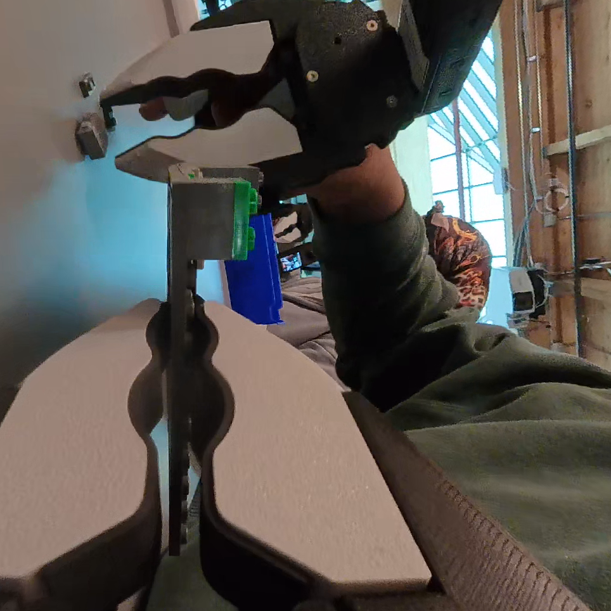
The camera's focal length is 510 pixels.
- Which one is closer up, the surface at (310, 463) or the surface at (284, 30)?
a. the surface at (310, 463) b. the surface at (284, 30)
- a
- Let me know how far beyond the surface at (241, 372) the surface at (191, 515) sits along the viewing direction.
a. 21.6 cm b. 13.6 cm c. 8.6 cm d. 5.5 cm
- a
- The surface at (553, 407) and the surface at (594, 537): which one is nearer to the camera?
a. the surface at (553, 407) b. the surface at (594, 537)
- b
